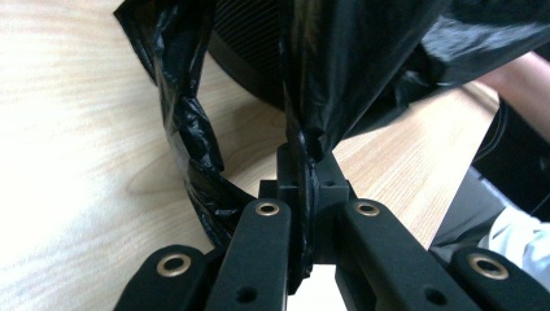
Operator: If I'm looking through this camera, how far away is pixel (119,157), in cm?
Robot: Its depth is about 13.0 cm.
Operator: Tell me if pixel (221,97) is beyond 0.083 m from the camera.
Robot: yes
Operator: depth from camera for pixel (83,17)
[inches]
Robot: 6.7 in or so.
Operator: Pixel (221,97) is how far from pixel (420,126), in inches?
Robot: Around 8.2 in.
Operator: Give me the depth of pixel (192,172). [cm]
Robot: About 9.0 cm from the camera.
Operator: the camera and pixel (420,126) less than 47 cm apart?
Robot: yes
